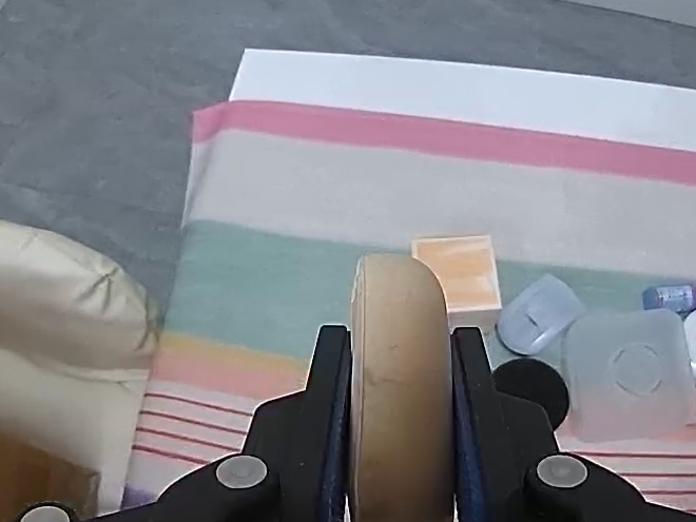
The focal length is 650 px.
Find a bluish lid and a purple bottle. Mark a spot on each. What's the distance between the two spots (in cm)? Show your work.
Bluish lid: pixel (539, 310), depth ≈ 40.7 cm
Purple bottle: pixel (681, 294), depth ≈ 40.5 cm
Difference in the image plane ≈ 10.2 cm
Depth difference = 40.7 - 40.5 = 0.2 cm
Total distance = √(difference in the image plane² + depth difference²) = √(10.2² + 0.2²) = 10.2 cm
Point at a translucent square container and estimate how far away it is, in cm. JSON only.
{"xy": [629, 373], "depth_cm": 36.8}
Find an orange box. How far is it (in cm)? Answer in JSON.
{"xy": [460, 273], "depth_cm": 38.7}
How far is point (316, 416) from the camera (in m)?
0.088
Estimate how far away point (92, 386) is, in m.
0.431
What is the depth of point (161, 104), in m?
1.100
